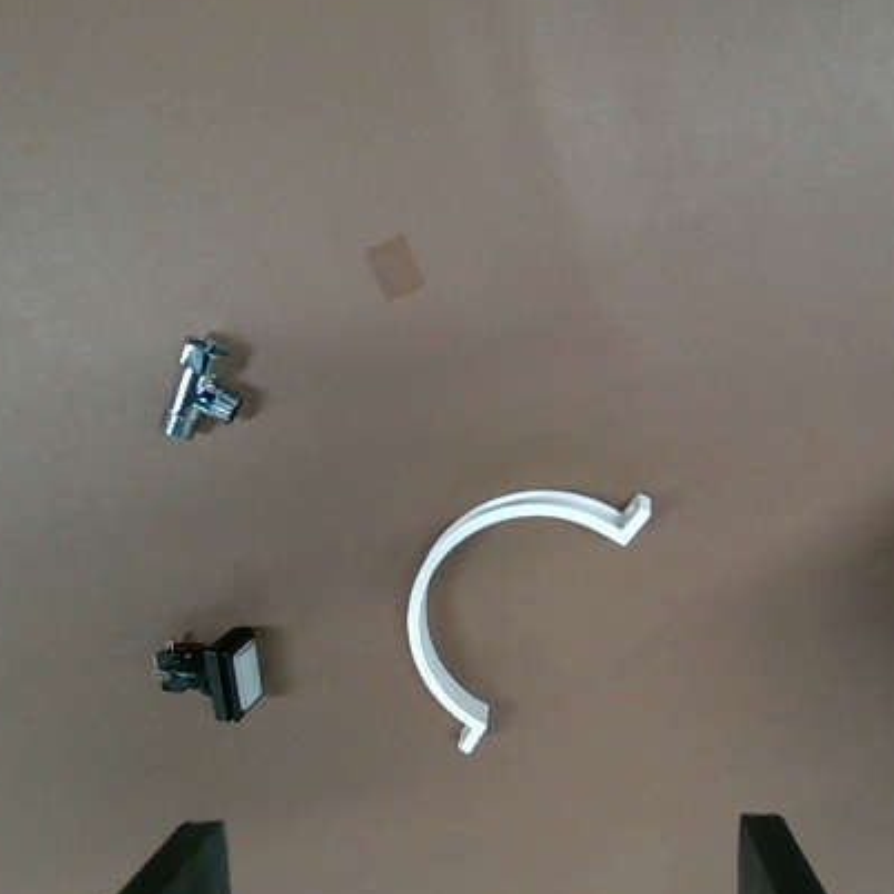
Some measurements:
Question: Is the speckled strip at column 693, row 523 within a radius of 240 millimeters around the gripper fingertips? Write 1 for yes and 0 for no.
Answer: There isn't a speckled strip in this view.

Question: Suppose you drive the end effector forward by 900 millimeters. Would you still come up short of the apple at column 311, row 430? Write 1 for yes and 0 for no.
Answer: I don't see any apple in this image.

